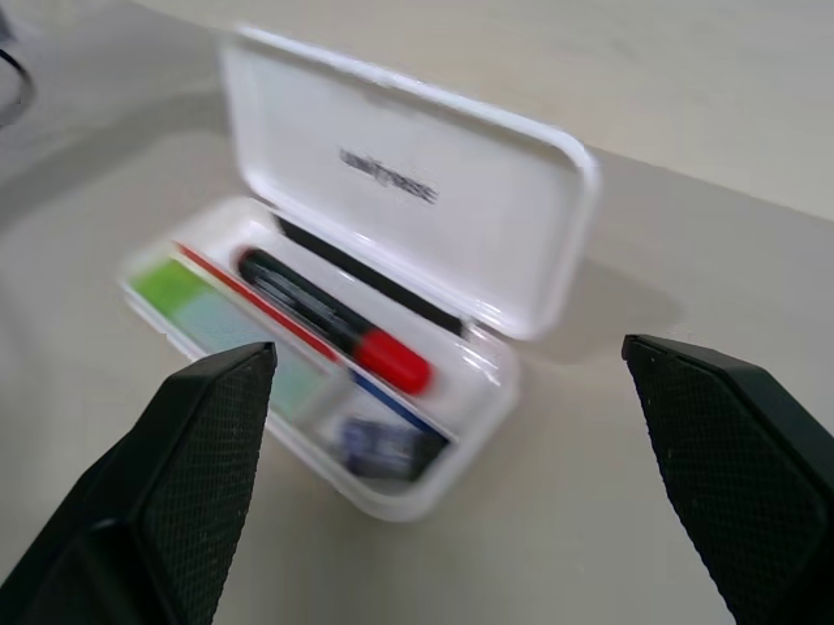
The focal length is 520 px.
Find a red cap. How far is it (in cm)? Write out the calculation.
Location: (388, 358)
Endpoints: (362, 341), (428, 385)
Span in the image = √((428 − 362)² + (385 − 341)²) = 79 px
Real span ≈ 3.5 cm
Distance from the camera = focal length × real span / span in the image = 520 × 3.5 / 79 = 23.0 cm
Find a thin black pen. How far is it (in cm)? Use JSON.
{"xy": [365, 276], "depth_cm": 26.5}
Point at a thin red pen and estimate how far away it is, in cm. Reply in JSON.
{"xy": [257, 301], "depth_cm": 25.0}
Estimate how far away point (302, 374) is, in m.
0.23
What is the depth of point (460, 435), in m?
0.21
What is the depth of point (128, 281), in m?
0.26
